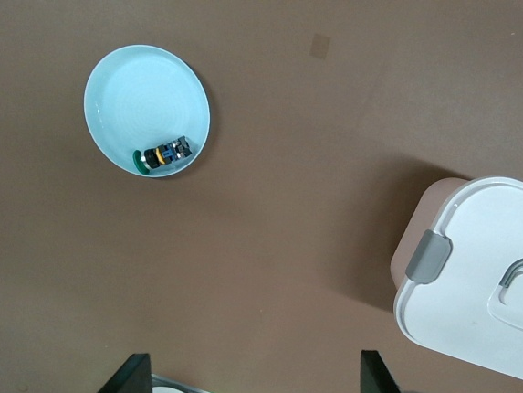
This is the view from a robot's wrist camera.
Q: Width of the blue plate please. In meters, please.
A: roughly 0.183 meters
